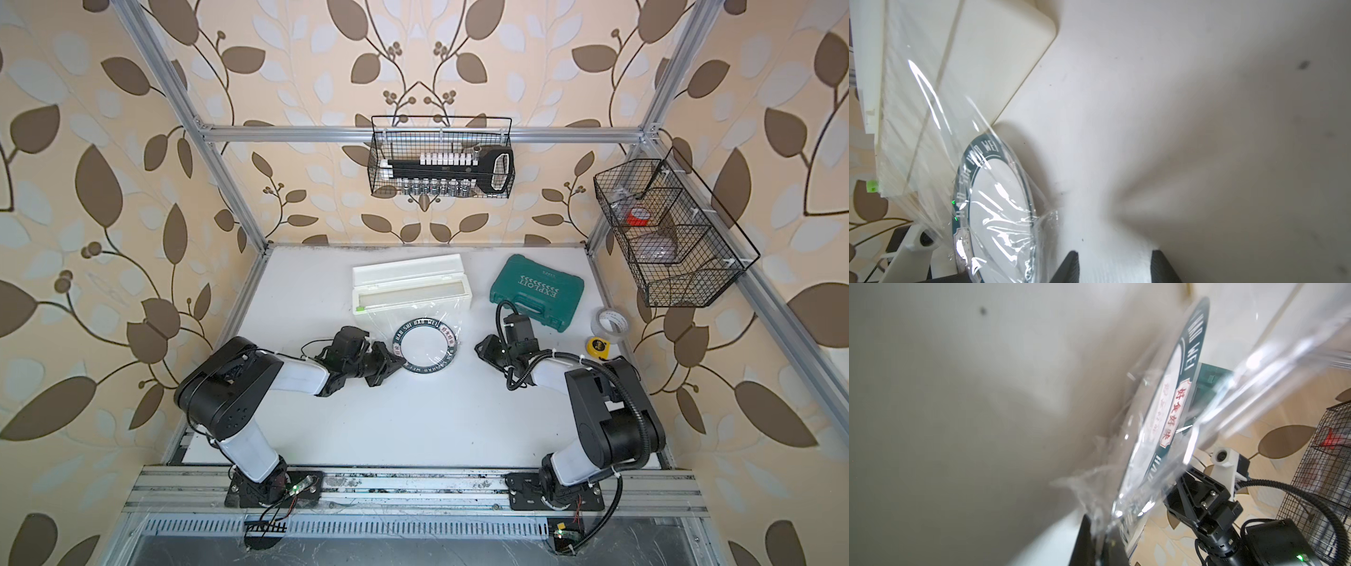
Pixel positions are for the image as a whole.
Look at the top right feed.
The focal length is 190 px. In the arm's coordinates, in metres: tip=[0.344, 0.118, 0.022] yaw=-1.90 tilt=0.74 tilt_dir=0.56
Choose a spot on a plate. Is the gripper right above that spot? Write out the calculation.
Plate: at (996, 199)
Where the gripper would land: (1126, 250)
Offset right in the picture ≈ -0.146 m
Offset up in the picture ≈ 0.008 m
Picture right, in the arm's axes = (cos(yaw), sin(yaw)) = (cos(-1.90), sin(-1.90)) = (-0.323, -0.946)
Picture up, in the arm's axes = (-sin(yaw), cos(yaw)) = (0.946, -0.323)
Move = offset right × picture right + offset up × picture up = -0.146 × (-0.323, -0.946) + 0.008 × (0.946, -0.323) = (0.055, 0.136) m
Target = tip + move = (0.344, 0.118) + (0.055, 0.136) = (0.399, 0.254) m
Length of the move = √(0.055² + 0.136²) = 0.147 m
Lined up (within 0.02 m)? 0.147 ≥ 0.02, so no
